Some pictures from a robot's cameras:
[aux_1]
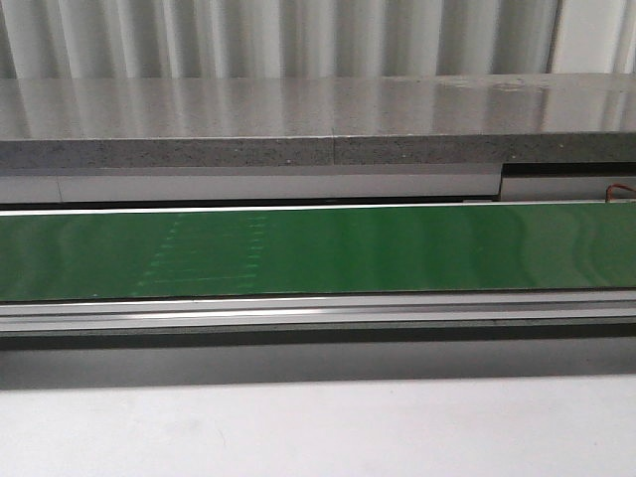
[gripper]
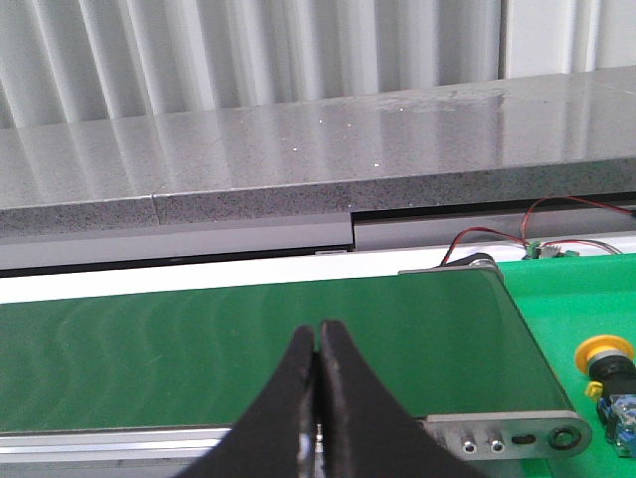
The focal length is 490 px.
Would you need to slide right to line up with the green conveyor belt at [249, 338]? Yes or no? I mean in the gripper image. No.
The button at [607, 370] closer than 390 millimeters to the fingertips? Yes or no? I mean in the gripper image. Yes.
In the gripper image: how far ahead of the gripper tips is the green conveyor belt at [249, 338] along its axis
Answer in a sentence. Along the gripper's pointing direction, the green conveyor belt at [249, 338] lies ahead of the fingertips by 193 millimeters.
